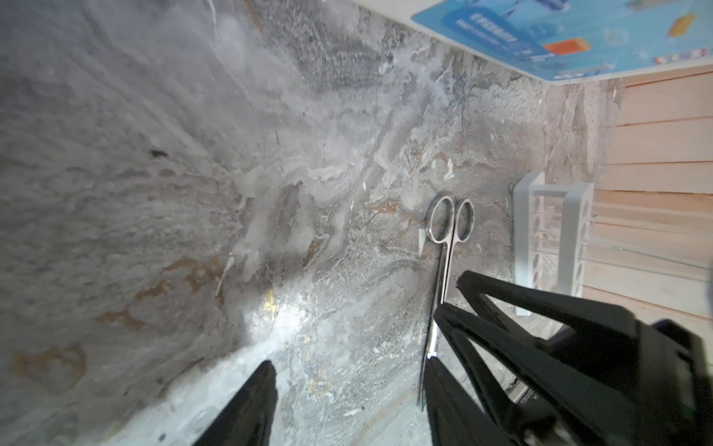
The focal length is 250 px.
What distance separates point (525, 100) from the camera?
0.223m

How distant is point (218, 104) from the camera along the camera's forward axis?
0.086 meters

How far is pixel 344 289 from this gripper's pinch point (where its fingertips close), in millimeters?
46

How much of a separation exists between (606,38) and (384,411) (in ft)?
0.769

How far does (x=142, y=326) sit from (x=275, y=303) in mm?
46

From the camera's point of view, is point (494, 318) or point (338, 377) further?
point (494, 318)

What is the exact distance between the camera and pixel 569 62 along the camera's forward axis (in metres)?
0.155

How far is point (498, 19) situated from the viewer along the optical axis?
0.105 meters

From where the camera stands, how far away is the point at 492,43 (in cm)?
12.9

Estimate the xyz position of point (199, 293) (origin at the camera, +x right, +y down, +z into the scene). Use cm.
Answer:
(-5.6, 2.2, 9.3)

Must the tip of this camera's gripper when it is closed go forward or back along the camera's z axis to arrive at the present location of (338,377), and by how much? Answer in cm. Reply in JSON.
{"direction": "forward", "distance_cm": 4.9}

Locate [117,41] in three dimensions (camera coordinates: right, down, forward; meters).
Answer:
(-0.065, -0.049, 0.070)

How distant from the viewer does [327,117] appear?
4.38 inches

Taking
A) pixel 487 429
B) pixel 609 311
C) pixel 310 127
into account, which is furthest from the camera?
pixel 609 311

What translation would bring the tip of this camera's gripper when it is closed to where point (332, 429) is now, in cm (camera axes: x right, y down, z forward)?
(-0.9, 5.9, 5.4)

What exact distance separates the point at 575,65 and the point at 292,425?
0.868ft

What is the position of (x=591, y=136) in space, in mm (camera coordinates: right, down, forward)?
(358, -129, 368)

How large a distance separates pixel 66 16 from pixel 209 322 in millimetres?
92

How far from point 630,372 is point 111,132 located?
0.216m

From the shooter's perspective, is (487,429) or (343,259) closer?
(487,429)

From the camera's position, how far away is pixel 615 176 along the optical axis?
511 mm

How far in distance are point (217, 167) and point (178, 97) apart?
0.022 meters

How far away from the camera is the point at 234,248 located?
0.320 feet

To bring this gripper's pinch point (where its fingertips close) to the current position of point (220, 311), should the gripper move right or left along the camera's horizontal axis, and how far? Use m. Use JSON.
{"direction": "left", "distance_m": 0.050}

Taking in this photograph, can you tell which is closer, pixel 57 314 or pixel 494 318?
pixel 57 314

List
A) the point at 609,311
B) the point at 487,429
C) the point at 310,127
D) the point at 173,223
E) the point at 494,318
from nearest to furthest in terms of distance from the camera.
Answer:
the point at 487,429 → the point at 173,223 → the point at 310,127 → the point at 609,311 → the point at 494,318

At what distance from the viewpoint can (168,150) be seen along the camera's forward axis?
80 millimetres
